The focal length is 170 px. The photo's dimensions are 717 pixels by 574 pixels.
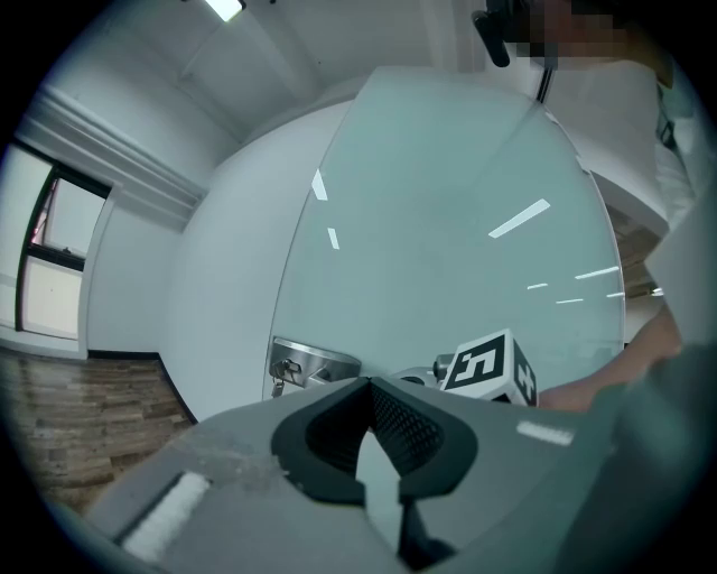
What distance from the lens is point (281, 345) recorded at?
10.82 inches

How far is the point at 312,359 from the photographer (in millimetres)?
263

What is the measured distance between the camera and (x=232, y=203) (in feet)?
2.817

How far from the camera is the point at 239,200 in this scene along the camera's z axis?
0.831 m

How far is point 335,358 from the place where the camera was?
0.873 feet

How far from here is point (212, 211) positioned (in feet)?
3.248

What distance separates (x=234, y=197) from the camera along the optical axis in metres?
0.867

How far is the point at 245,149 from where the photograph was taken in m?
1.080

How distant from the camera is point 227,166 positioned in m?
1.142
